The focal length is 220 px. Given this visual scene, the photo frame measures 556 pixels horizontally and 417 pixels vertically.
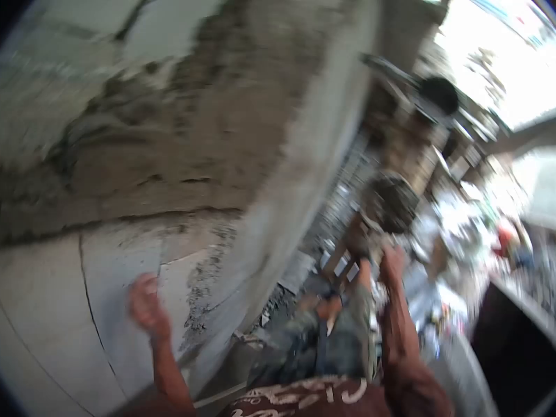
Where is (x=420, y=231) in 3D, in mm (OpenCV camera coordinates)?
(1854, 301, 2337)

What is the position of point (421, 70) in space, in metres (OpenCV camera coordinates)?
(0.760, -0.751, 0.774)

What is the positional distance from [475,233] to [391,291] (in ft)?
5.571

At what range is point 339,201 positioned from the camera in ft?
8.797

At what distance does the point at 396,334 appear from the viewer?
0.367m

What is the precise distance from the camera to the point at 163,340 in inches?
12.09

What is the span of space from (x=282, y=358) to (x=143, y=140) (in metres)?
0.645

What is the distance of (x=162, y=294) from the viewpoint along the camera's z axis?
49.1 centimetres

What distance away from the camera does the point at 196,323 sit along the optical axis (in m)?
0.793

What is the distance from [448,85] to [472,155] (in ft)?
2.203

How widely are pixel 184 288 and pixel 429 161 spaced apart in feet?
3.864

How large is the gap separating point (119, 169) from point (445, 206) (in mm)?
2723

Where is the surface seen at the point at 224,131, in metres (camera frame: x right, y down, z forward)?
(-0.110, -0.156, 0.405)

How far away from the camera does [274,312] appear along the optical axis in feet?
11.388

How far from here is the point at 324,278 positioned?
1121 mm

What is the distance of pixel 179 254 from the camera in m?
0.503

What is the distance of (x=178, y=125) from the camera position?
30.0cm

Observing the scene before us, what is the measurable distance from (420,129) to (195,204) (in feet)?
3.547
